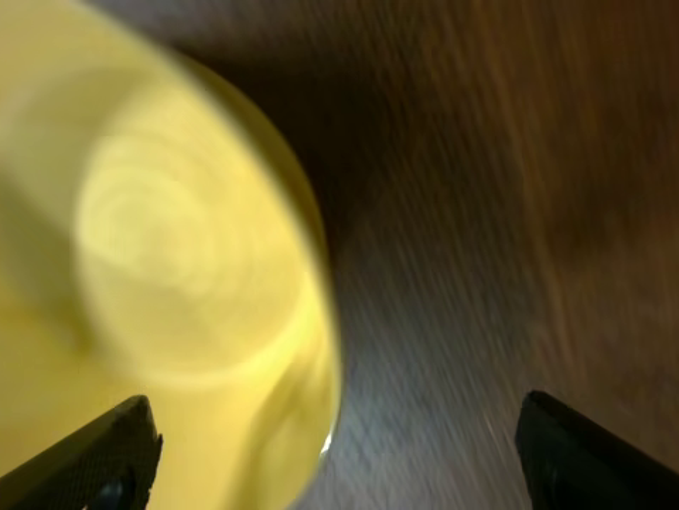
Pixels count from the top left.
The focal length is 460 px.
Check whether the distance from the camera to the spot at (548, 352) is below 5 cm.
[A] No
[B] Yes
[A]
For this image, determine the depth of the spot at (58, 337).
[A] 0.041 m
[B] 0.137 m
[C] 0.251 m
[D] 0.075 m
[B]
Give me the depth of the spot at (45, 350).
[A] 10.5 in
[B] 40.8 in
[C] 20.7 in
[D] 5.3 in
[D]
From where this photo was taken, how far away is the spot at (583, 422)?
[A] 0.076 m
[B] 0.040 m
[A]
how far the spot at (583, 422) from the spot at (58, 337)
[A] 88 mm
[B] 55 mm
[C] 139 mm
[C]
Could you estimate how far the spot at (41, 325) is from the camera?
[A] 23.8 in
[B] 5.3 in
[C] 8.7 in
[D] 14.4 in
[B]
